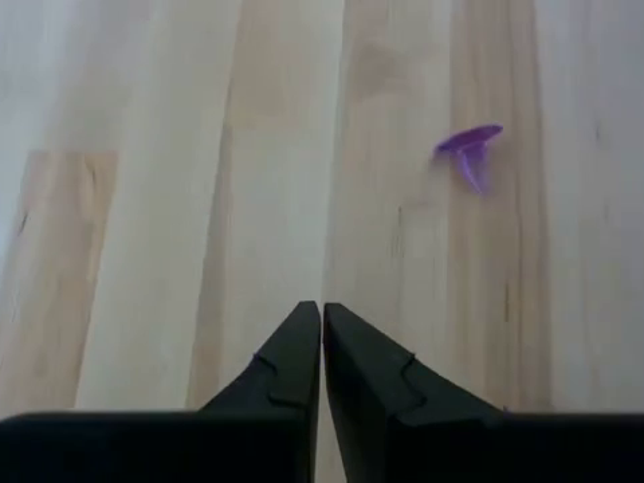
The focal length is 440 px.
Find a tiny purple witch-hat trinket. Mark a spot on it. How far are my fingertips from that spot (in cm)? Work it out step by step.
Where the fingertips would meet: at (322, 321), depth ≈ 11.0 cm
Tiny purple witch-hat trinket: at (463, 146), depth ≈ 16.3 cm
Ahead = object depth - fingertip depth = 16.3 - 11.0 = 5.3 cm
Right of the fingertips ≈ 5.9 cm
Down from the fingertips ≈ -5.6 cm
Distance = √(ahead² + right² + down²) = √(5.3² + 5.9² + (-5.6)²) = 9.7 cm
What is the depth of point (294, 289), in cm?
16.1
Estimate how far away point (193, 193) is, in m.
0.175
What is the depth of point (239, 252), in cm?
16.7
